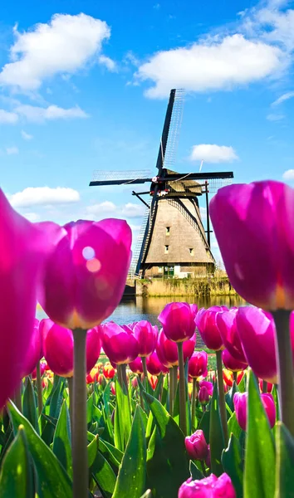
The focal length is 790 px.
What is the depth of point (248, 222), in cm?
82.2
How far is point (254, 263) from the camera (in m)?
0.821
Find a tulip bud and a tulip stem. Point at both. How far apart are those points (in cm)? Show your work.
Tulip bud: at (208, 488), depth ≈ 77.6 cm
Tulip stem: at (222, 397), depth ≈ 129.2 cm
Offset in the image plane ≈ 6.4 cm
Depth offset = 129.2 − 77.6 = 51.6 cm
Straight-line distance = √(offset in the image plane² + depth offset²) = √(6.4² + 51.6²) = 52.0 cm
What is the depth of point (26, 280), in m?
0.595
